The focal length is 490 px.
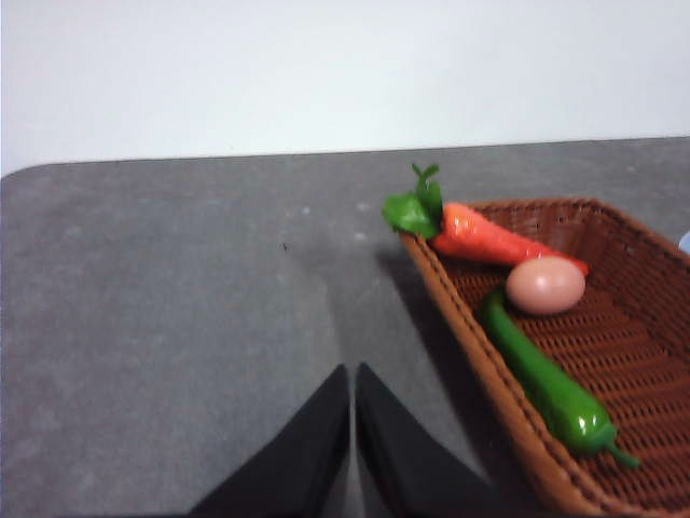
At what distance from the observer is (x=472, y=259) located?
0.402 metres

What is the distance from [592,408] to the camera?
0.837 feet

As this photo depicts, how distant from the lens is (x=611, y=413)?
292mm

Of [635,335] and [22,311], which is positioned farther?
[22,311]

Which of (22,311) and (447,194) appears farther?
(447,194)

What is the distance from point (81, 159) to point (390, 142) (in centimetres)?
46.3

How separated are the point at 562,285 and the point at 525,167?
0.407 metres

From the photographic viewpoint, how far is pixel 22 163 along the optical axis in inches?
27.75

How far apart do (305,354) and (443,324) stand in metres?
0.112

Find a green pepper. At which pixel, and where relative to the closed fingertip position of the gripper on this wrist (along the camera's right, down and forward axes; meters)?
[544, 383], offset (0.105, 0.039, 0.148)

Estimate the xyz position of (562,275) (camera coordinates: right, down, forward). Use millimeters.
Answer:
(151, 12, 356)

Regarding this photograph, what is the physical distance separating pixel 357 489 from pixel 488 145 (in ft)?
2.226

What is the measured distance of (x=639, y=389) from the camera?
31.1 centimetres

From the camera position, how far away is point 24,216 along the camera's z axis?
1.813 feet

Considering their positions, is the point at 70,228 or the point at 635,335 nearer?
the point at 635,335

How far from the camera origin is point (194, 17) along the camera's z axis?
0.653 meters

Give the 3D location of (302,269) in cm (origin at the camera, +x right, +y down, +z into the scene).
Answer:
(-4.8, 0.9, 45.9)

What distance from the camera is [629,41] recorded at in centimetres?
76.9
